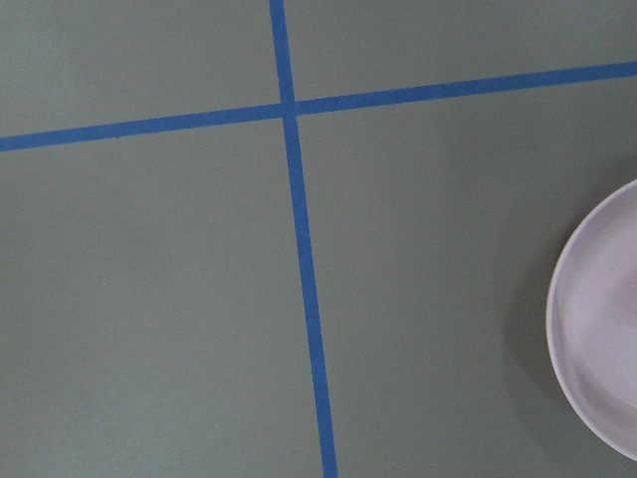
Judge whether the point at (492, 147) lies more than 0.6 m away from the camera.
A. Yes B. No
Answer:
B
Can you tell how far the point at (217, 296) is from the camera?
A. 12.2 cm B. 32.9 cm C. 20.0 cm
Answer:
B
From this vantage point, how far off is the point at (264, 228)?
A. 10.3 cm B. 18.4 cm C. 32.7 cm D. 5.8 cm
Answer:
C
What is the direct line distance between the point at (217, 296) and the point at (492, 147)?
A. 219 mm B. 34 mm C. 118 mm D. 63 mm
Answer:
A
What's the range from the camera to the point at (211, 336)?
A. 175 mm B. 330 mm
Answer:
B
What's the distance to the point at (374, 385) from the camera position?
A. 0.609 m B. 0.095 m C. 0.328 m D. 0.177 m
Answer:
C
